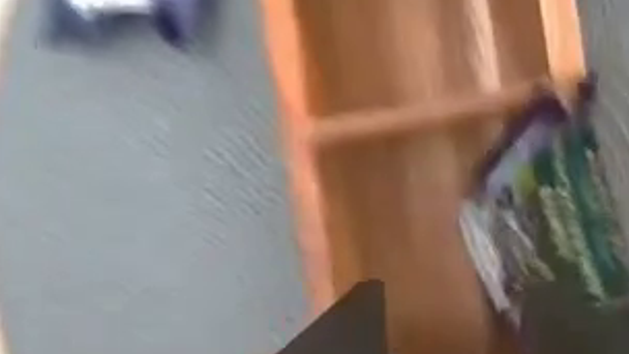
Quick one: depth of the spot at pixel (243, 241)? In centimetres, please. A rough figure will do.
24 centimetres.
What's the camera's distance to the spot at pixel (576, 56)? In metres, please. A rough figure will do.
0.15 metres.
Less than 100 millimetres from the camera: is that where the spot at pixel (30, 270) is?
No.
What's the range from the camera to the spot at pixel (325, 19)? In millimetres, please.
194 millimetres.
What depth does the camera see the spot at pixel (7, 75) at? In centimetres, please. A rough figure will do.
27 centimetres.
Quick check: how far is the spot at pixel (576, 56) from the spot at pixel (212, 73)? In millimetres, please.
131 millimetres.
